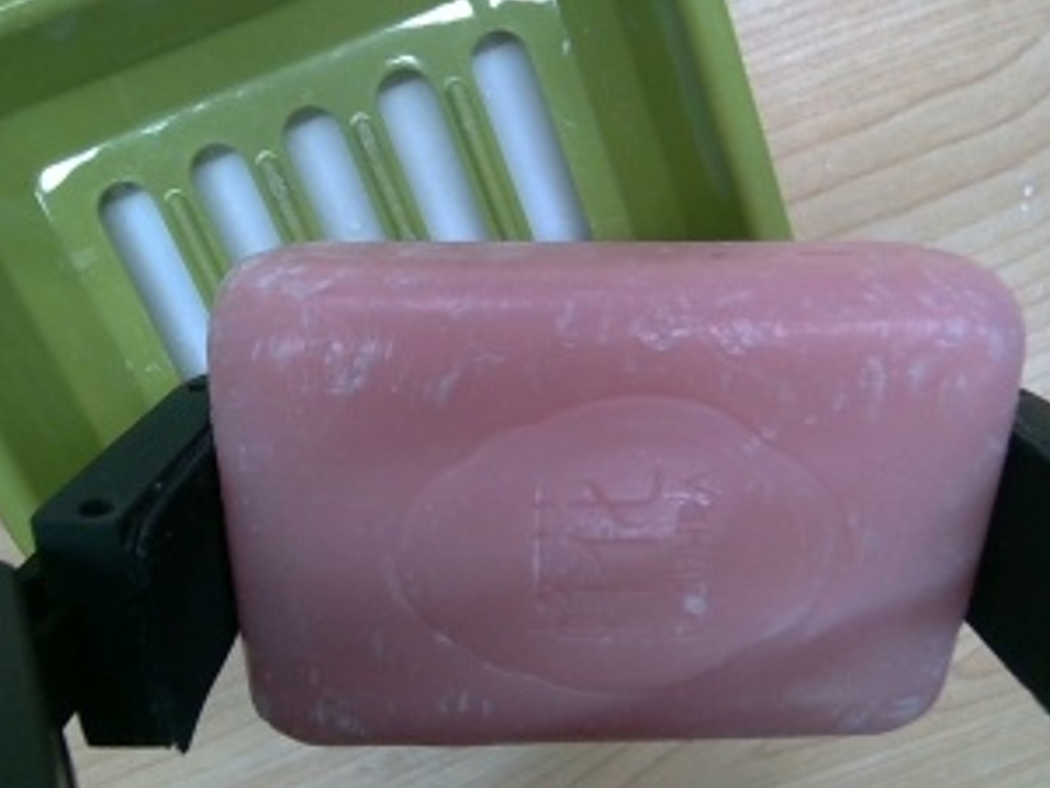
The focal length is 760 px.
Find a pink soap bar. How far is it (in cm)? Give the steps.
Location: (610, 467)
Edges: (225, 495), (992, 495)
Span in pixels = 992 - 225 = 767 px
Real span: about 7.2 cm
Depth = focal length * real span / span in pixels = 760 * 7.2 / 767 = 7.1 cm
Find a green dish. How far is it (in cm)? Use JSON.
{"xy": [54, 89], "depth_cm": 11.9}
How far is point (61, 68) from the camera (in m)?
0.114
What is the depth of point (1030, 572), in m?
0.071
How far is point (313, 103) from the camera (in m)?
0.130
